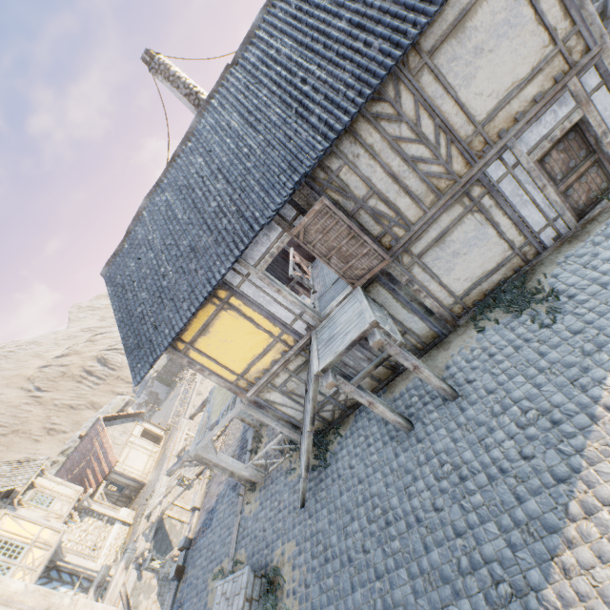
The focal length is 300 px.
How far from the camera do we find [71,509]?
1962 centimetres

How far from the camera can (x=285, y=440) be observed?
1206cm

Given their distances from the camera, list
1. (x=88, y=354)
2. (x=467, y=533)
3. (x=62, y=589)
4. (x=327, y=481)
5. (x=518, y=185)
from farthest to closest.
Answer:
(x=88, y=354), (x=62, y=589), (x=327, y=481), (x=518, y=185), (x=467, y=533)

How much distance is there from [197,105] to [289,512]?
46.6 feet

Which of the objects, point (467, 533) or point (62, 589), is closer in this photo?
point (467, 533)

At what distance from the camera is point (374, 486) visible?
757 centimetres

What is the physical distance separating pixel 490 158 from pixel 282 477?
11.2 metres

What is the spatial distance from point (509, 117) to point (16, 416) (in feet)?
298

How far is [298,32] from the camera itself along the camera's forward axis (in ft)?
22.6

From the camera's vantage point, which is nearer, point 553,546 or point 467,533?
point 553,546

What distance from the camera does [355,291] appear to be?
776 cm

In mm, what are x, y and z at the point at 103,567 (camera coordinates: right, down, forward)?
(-4911, 6396, 7430)

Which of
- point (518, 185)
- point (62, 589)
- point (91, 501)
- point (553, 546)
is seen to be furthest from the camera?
point (91, 501)

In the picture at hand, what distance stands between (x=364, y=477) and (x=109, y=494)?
26164 millimetres

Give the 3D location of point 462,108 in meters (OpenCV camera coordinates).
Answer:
(3.20, -3.99, 6.19)

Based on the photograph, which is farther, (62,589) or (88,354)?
(88,354)

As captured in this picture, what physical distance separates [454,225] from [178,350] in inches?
314

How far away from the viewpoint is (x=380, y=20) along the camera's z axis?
5613 mm

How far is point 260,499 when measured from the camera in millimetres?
11000

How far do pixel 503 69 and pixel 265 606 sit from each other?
44.1ft

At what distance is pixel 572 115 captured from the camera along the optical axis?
20.7 feet

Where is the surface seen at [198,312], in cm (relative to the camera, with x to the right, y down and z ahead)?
(-285, 19, 819)

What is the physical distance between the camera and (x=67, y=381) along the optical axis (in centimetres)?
6881
